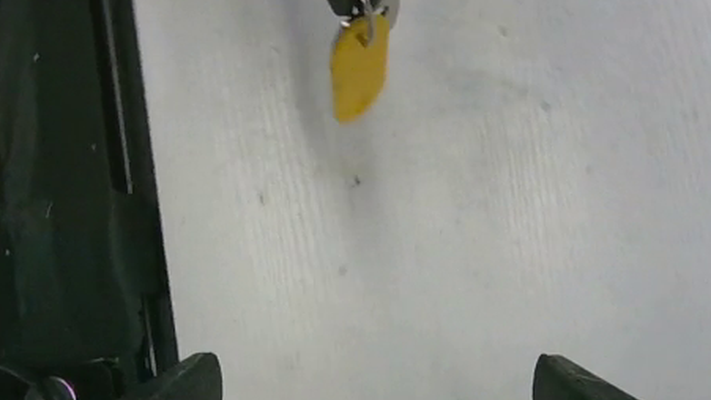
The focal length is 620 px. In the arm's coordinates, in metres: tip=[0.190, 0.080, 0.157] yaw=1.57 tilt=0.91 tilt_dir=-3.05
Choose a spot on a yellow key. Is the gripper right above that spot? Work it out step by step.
Yellow key: pixel (360, 57)
Going straight down, the gripper lands at: (415, 343)
Error right in the picture ≈ -0.008 m
Error up in the picture ≈ 0.088 m
Picture right, in the arm's axes = (cos(yaw), sin(yaw)) = (cos(1.57), sin(1.57)) = (0.001, 1.000)
Picture up, in the arm's axes = (-sin(yaw), cos(yaw)) = (-1.000, 0.001)
Move = error right × picture right + error up × picture up = -0.008 × (0.001, 1.000) + 0.088 × (-1.000, 0.001) = (-0.088, -0.008) m
Goal = tip + move = (0.190, 0.080) + (-0.088, -0.008) = (0.102, 0.072) m
Length of the move = √((-0.088)² + (-0.008)²) = 0.088 m
Lined up (within 0.02 m)? 0.088 ≥ 0.02, so no
